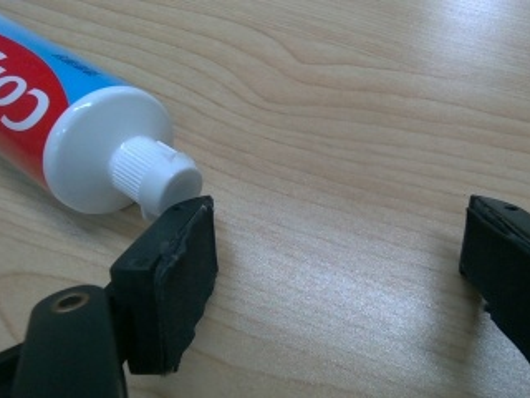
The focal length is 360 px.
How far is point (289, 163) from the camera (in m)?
0.126
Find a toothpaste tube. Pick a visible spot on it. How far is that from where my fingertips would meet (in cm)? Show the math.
Where the fingertips would meet: at (335, 219), depth ≈ 11.2 cm
Toothpaste tube: at (77, 126), depth ≈ 8.7 cm
Forward = object depth − fingertip depth = 8.7 − 11.2 = -2.5 cm
Right of the fingertips ≈ -6.5 cm
Down from the fingertips ≈ -2.4 cm
Straight-line distance = √(forward² + right² + down²) = √((-2.5)² + (-6.5)² + (-2.4)²) = 7.4 cm
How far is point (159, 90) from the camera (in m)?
0.144
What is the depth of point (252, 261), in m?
0.109
